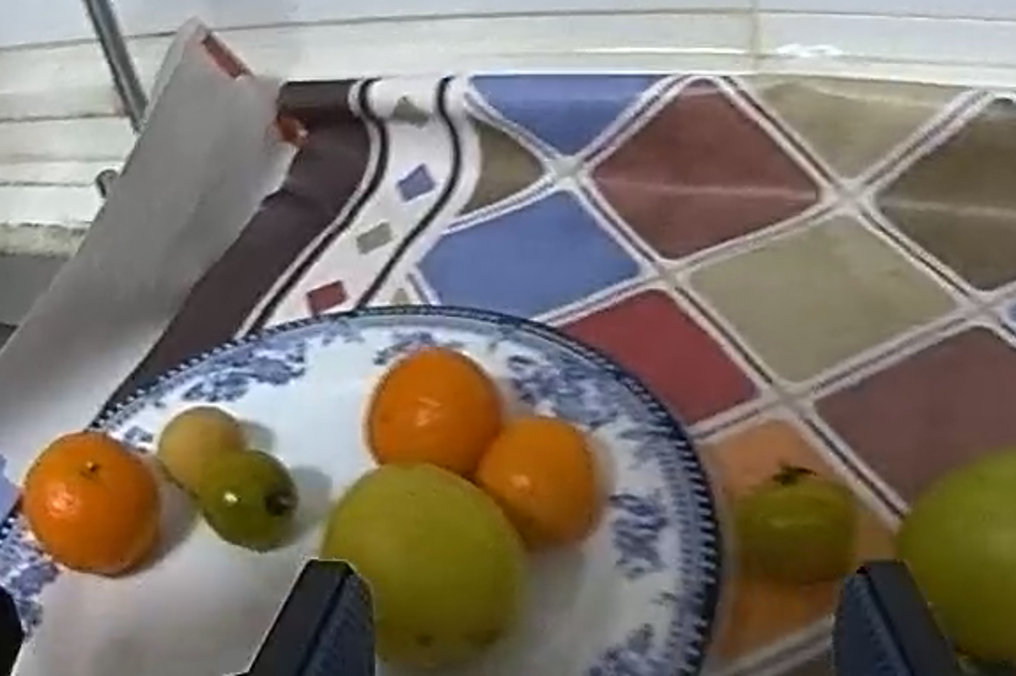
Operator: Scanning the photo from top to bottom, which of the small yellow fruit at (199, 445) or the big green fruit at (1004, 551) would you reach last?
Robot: the big green fruit
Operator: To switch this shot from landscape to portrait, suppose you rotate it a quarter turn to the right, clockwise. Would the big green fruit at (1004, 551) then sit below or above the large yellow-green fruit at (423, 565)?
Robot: below
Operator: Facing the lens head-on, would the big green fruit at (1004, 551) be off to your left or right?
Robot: left
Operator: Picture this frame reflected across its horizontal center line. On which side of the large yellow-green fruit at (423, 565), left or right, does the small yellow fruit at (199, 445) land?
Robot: left
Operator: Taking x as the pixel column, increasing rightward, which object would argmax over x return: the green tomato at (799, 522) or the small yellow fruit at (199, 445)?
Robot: the green tomato
